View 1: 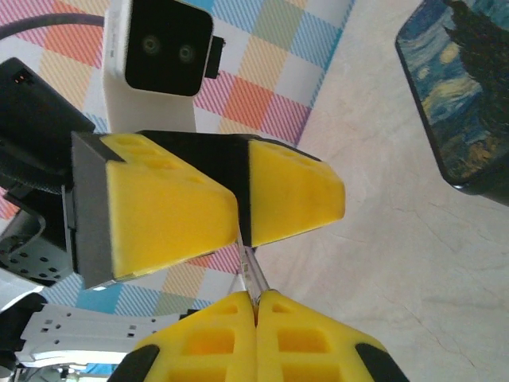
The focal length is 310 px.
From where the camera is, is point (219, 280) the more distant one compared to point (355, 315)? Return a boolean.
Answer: true
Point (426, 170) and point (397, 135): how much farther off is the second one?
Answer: ~55 mm
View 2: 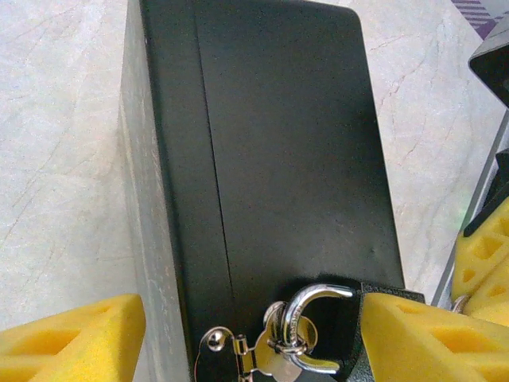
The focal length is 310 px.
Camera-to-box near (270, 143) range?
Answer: ~103 mm
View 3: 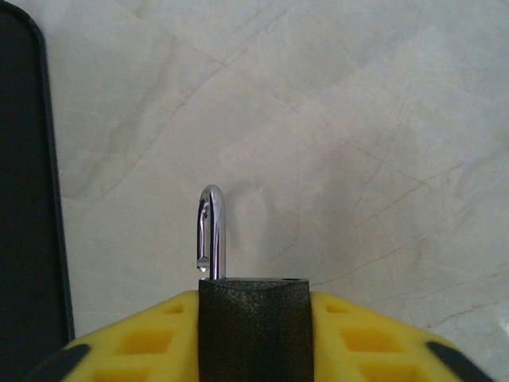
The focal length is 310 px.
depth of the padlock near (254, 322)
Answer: ~80 mm
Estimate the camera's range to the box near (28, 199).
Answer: ~158 mm
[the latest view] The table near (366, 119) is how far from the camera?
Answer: ~106 mm
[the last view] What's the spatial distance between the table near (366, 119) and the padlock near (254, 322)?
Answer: ~74 mm
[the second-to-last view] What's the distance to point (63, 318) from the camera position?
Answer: ~74 mm
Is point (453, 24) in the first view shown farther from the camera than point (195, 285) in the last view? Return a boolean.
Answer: true
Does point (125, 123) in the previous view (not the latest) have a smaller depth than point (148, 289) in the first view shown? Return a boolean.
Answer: true
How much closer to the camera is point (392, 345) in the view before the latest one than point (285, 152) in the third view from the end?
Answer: 83 mm
